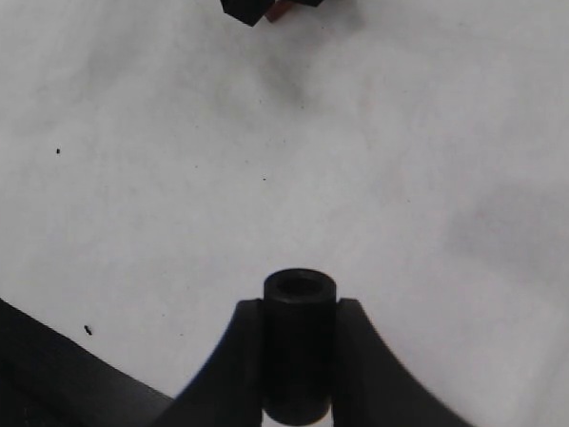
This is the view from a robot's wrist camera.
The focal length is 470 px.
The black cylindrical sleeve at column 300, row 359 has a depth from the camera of 10.5 cm.
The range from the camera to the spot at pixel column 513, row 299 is 28.8 cm.
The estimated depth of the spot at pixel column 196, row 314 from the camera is 33.0 cm.
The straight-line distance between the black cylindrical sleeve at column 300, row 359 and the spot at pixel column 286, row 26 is 28.3 cm.
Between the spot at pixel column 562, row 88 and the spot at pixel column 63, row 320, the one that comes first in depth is the spot at pixel column 562, row 88.
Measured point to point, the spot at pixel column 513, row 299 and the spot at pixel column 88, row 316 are 28.8 cm apart.
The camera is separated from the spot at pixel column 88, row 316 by 34.7 cm.
